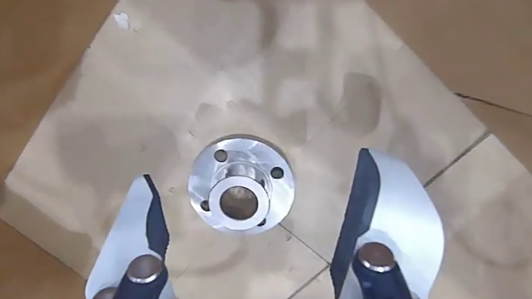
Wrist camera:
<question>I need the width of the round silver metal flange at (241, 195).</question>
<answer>56 mm</answer>
